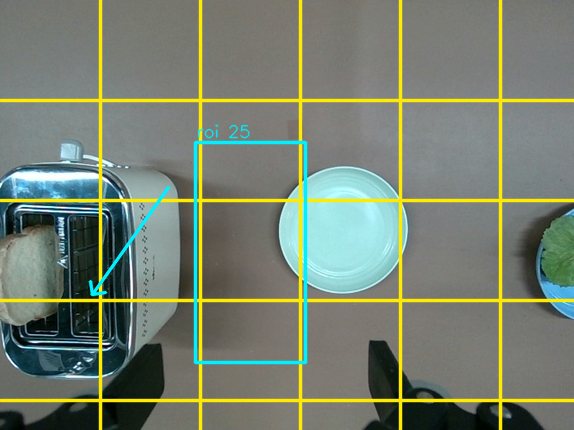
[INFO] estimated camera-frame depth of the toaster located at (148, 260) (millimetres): 423
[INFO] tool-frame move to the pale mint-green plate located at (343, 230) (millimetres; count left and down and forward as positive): [-94, -9, +390]
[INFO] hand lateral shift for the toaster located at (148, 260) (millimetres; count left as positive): +163
